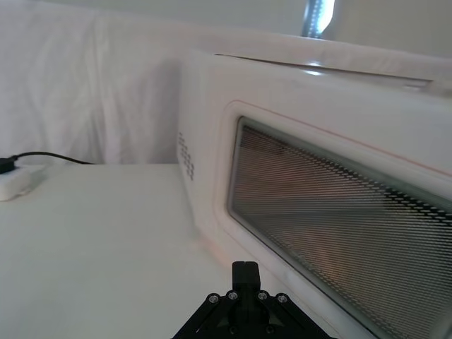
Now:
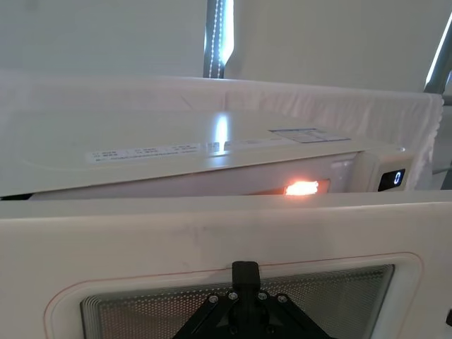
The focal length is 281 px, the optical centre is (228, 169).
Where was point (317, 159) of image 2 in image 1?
[392, 78]
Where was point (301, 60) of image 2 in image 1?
[395, 32]
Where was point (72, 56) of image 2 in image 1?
[204, 19]
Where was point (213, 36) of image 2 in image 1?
[315, 6]
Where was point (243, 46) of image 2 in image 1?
[340, 16]
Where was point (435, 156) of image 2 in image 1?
out of view
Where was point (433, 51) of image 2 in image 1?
out of view
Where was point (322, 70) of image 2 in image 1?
[417, 43]
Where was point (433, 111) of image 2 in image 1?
out of view
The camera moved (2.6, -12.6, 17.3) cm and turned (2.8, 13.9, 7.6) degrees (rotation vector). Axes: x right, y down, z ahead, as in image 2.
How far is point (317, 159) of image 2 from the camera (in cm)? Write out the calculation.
Same point in image 1: (392, 78)
Lens distortion: small
Without the rotation = (392, 78) rotated by (-2.8, -13.9, -7.6) degrees = (298, 86)
Disparity in y = 86 - 159 = -73 px
Pixels from centre = 86 - 169 = -83 px
Depth = (focal length × move down - pixels from centre × move ahead) / disparity = (281 × (-12.6) - (-83) × 17.3) / (-73) = (-3540.6 - (-1435.9)) / (-73) = -2104.7 / (-73) = 28.8 cm
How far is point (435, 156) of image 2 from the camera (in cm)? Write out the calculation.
Same point in image 1: out of view, so can't triangulate
Depth ≈ 137.8 cm
